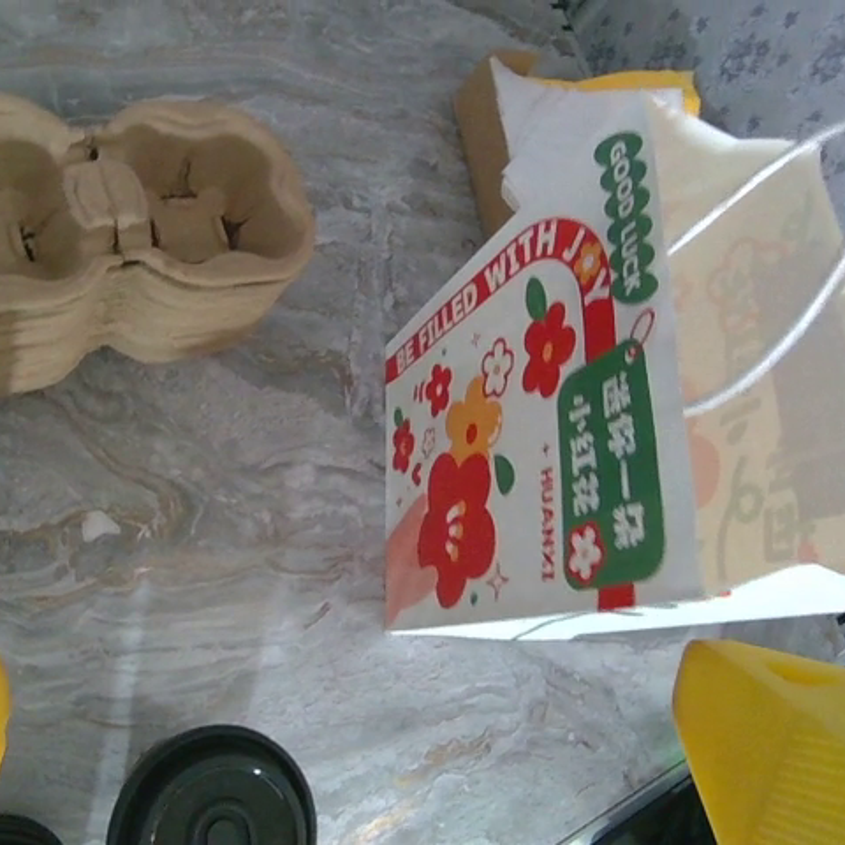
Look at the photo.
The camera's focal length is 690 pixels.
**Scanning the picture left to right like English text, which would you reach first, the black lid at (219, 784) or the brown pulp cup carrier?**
the brown pulp cup carrier

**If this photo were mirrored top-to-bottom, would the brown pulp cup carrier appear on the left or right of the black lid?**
left

